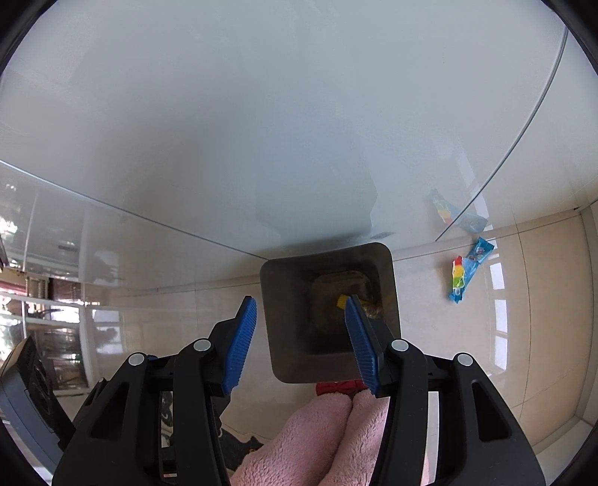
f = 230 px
Work out how far the spot at pixel x=179, y=327 is from the camera's viewpoint. [centimeters] A rough figure will do. Tell me briefly.
Around 80cm.

Would the spot at pixel x=125, y=314 be farther from the viewpoint than the spot at pixel x=237, y=422? Yes or no?
Yes

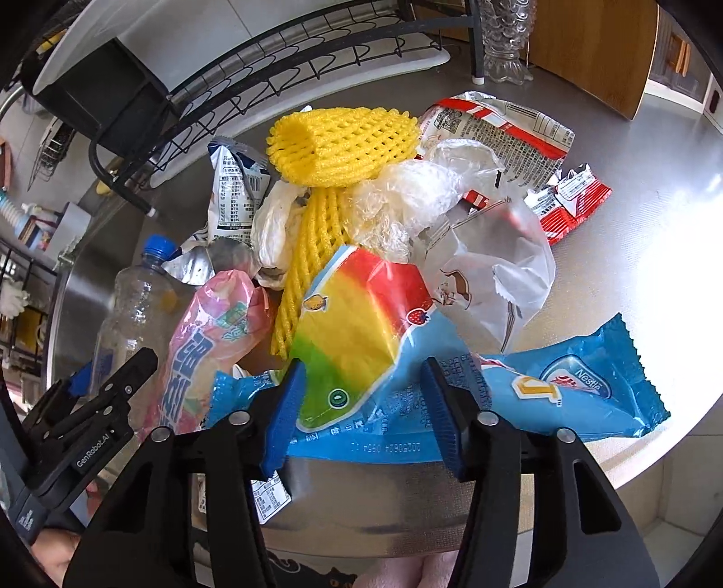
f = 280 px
Work out how far the spot at pixel x=232, y=302 is from the camera's viewpoint. [centimeters] A rough figure will do. Tell me briefly.
Around 14cm.

Would the spot at pixel x=299, y=474 be farther from the viewpoint than the spot at pixel x=241, y=116? Yes or no?
No

